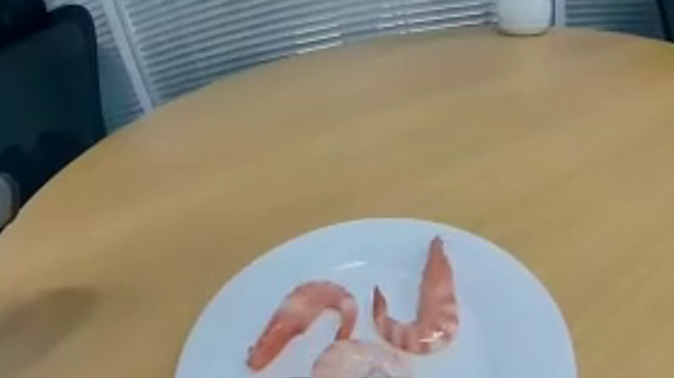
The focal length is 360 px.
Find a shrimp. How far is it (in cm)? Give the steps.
Pixel: (299, 308)
Edges: (260, 334), (353, 301)
Span in the image = sqrt((353 - 260)^2 + (334 - 301)^2) = 99 px
Actual span ≈ 4.4 cm
Depth = focal length * actual span / span in the image = 360 * 4.4 / 99 = 16.0 cm
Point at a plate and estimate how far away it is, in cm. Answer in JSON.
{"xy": [510, 357], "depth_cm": 11.8}
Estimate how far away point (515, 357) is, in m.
0.117
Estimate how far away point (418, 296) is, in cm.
15.2
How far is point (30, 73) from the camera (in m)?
0.712
